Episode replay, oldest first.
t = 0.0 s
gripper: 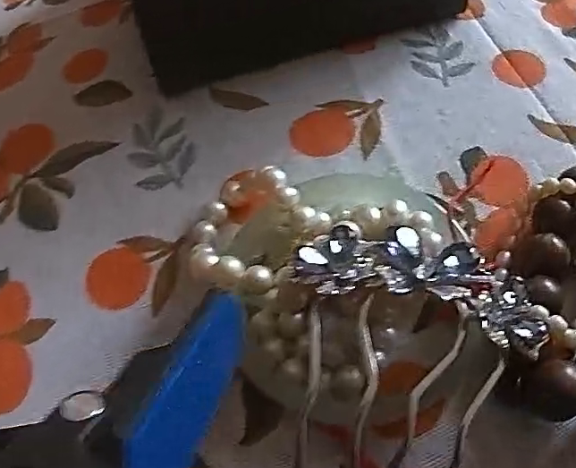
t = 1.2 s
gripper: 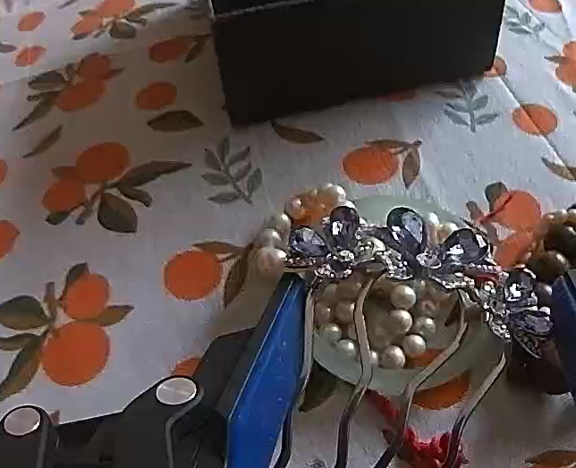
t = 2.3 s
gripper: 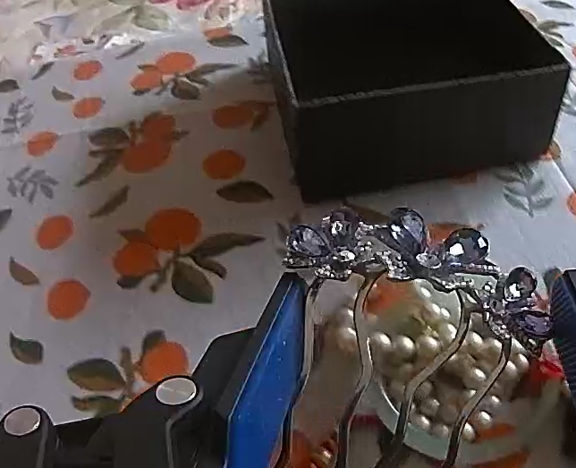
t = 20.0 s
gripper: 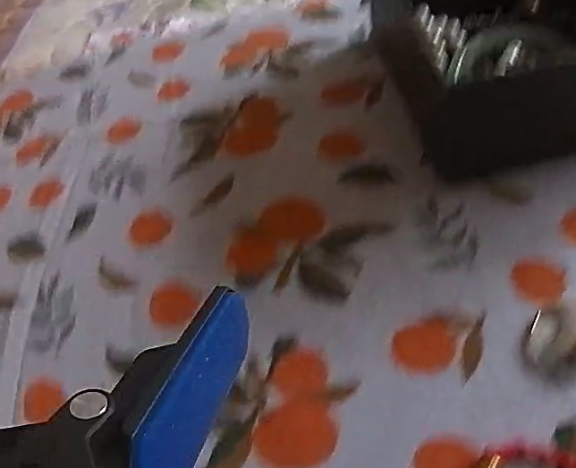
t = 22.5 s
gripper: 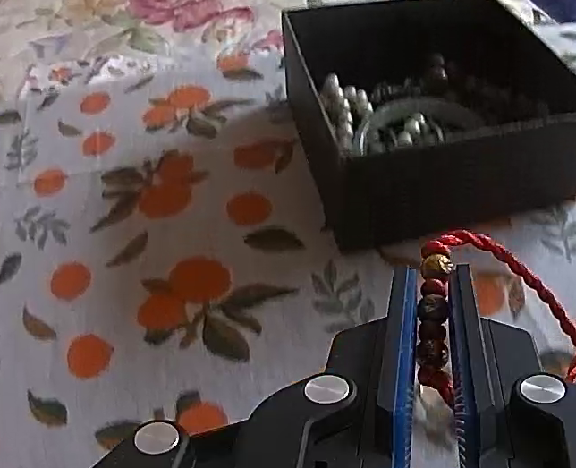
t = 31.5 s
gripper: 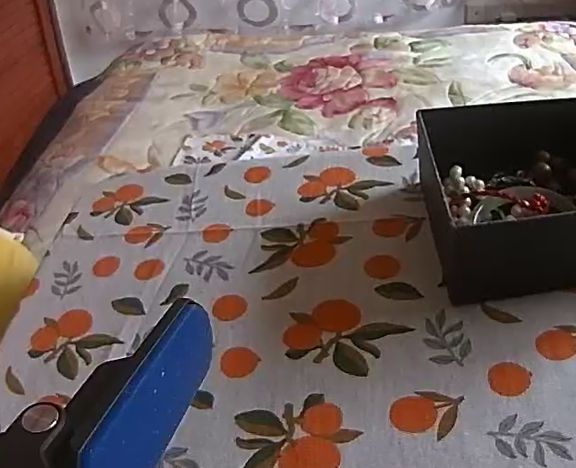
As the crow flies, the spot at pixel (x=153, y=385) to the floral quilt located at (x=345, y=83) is 114.6 cm.
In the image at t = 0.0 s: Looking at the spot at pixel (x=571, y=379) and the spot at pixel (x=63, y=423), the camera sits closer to the spot at pixel (x=63, y=423).
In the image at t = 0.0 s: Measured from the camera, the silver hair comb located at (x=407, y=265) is 12.7 cm away.
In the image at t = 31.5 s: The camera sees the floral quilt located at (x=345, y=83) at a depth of 117.7 cm.
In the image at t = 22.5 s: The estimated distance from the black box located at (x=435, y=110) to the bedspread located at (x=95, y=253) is 18.5 cm.
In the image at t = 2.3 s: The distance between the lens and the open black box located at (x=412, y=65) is 30.0 cm.
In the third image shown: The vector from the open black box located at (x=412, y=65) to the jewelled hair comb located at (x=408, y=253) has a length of 20.8 cm.
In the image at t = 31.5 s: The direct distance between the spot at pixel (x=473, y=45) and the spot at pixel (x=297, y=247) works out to 111.4 cm.
